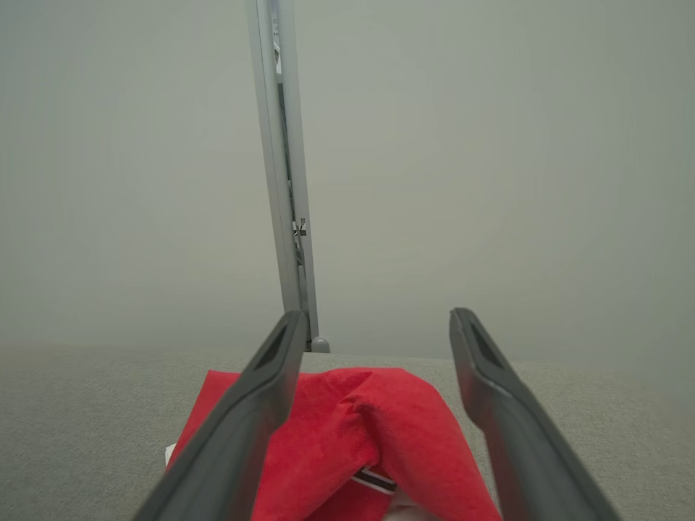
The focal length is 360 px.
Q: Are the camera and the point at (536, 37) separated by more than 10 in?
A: Yes
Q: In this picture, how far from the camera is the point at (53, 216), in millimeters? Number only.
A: 797
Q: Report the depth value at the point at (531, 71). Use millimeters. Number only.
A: 544
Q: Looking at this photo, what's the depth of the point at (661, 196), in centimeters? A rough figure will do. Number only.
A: 53
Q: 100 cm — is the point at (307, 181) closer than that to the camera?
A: Yes
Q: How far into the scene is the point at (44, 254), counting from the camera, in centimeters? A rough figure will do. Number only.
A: 83
